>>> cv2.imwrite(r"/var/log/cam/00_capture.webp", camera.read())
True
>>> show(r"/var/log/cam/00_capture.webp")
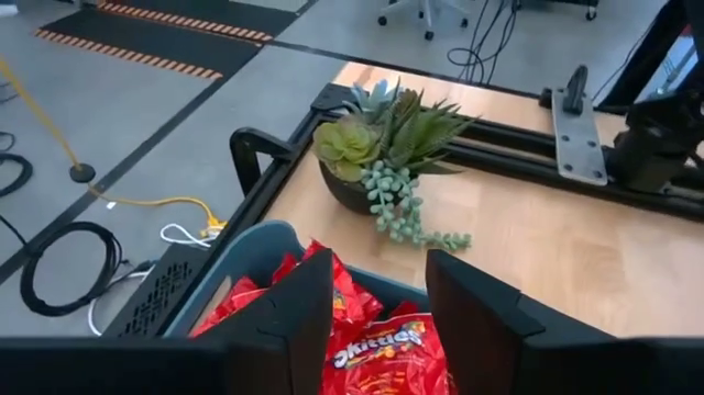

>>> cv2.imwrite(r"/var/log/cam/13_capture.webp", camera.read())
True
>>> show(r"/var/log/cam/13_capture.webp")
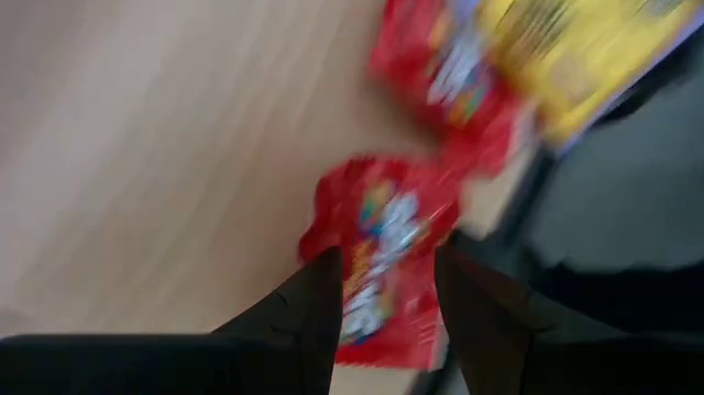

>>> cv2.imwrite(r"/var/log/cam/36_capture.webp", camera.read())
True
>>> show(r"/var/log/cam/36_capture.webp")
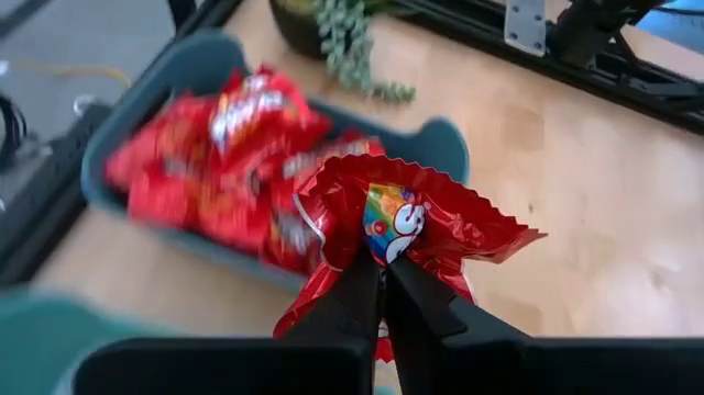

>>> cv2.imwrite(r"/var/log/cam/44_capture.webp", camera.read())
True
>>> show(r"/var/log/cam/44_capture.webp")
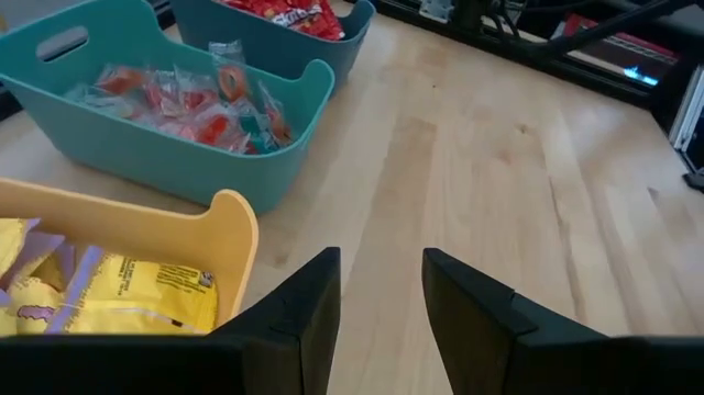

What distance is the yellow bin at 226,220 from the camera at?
192 mm
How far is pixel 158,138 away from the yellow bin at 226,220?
65 mm
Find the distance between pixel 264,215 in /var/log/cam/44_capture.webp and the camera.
280 mm
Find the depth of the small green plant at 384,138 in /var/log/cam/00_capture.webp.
302 mm
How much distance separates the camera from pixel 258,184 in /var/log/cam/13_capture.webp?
126 mm
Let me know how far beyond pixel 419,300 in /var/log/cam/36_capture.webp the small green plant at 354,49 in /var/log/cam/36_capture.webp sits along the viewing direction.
238 mm
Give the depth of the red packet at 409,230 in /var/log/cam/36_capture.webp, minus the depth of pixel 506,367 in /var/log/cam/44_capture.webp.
36 mm
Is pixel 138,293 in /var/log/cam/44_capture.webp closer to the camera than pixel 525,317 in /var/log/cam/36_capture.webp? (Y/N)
Y
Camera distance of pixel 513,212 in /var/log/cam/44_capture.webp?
355 mm
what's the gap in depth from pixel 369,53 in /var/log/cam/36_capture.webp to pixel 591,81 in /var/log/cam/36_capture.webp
80 mm
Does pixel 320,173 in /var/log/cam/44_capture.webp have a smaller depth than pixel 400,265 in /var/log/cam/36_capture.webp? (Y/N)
N
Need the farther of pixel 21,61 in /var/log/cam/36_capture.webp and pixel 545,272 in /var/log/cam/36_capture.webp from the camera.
Pixel 21,61 in /var/log/cam/36_capture.webp
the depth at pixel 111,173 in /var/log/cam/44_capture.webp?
270 mm
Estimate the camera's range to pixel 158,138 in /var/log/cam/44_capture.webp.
204 mm
